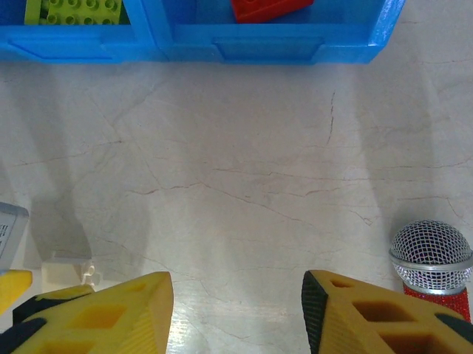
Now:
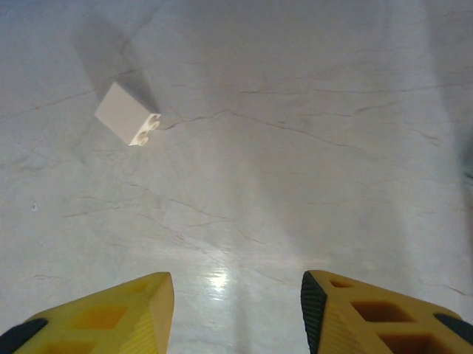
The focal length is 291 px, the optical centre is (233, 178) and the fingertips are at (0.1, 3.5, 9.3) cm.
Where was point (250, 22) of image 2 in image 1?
[225, 114]
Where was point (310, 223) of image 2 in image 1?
[267, 285]
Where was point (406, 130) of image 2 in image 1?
[346, 211]
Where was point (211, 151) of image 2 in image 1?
[185, 216]
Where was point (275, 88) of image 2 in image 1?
[243, 168]
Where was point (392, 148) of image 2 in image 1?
[335, 225]
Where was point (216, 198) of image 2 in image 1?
[186, 258]
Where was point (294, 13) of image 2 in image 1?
[260, 111]
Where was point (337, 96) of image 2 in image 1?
[292, 179]
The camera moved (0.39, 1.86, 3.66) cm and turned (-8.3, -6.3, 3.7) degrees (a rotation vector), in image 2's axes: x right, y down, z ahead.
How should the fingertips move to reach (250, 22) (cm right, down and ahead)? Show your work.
Same point in image 1: (225, 114)
Lens distortion: small
Corrected for the turn = (225, 114) rotated by (8.3, 6.3, -3.7) degrees = (252, 67)
Disparity in y = 67 - 22 = 45 px
Pixels from centre = 67 - 178 = -111 px
Depth = (focal length * move down - pixels from centre * move ahead) / disparity = (291 * 1.86 - (-111) * 3.66) / 45 = (541.26 - (-406.26)) / 45 = 947.52 / 45 = 21.1 cm
Right of the camera = (x - centre x) * depth / focal length = (250 - 233) * 21.1 / 291 = 1.2 cm
Down from the camera = (y - centre y) * depth / focal length = (22 - 178) * 21.1 / 291 = -11.3 cm
From the fingertips = (right, down, depth) - fingertips = (1.2, -11.3, 21.1) - (0.1, 3.5, 9.3) = (1.1, -14.8, 11.8) cm
Would closing now pinch that exact spot? no
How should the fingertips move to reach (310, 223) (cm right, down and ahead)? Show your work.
Same point in image 1: (267, 285)
Lens distortion: small
Corrected for the turn = (267, 285) rotated by (8.3, 6.3, -3.7) degrees = (303, 238)
Disparity in y = 238 - 223 = 15 px
Pixels from centre = 238 - 178 = 60 px
Depth = (focal length * move down - pixels from centre * move ahead) / disparity = (291 * 1.86 - 60 * 3.66) / 15 = (541.26 - 219.6) / 15 = 321.66 / 15 = 21.4 cm
Right of the camera = (x - centre x) * depth / focal length = (310 - 233) * 21.4 / 291 = 5.7 cm
Down from the camera = (y - centre y) * depth / focal length = (223 - 178) * 21.4 / 291 = 3.3 cm
From the fingertips = (right, down, depth) - fingertips = (5.7, 3.3, 21.4) - (0.1, 3.5, 9.3) = (5.6, -0.2, 12.1) cm
Would closing now pinch that exact spot? no
